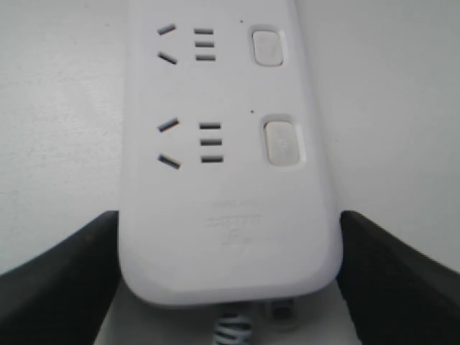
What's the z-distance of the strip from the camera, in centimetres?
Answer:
11.9
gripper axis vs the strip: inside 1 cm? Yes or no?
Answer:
no
